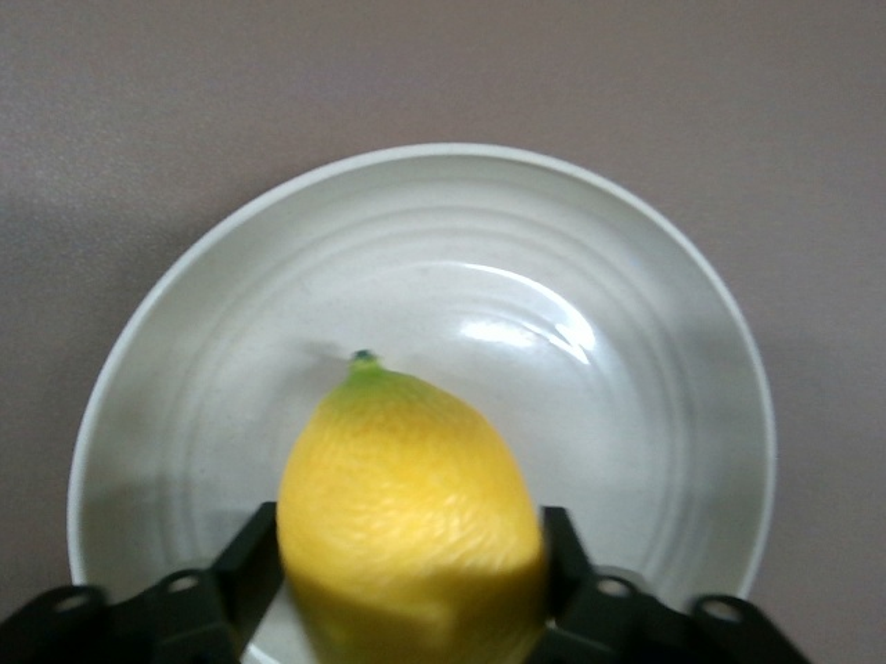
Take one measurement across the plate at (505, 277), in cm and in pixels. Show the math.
Physical span ≈ 18.0 cm
Opposite edges: (103, 369), (765, 377)
Span in pixels = √((765 − 103)² + (377 − 369)²) = 662 px
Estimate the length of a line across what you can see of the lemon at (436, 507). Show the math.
Physical span ≈ 5.7 cm
Opposite edges: (278, 507), (533, 507)
Span in pixels = 533 − 278 = 255 px
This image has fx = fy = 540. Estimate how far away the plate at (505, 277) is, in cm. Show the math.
Distance = focal length × physical span ÷ span in pixels = 540 × 18.0 ÷ 662 = 14.7 cm
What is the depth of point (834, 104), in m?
0.19
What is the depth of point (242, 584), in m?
0.12
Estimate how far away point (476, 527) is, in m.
0.11
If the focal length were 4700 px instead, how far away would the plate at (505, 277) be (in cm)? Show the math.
Distance = focal length × physical span ÷ span in pixels = 4700 × 18.0 ÷ 662 = 127.8 cm
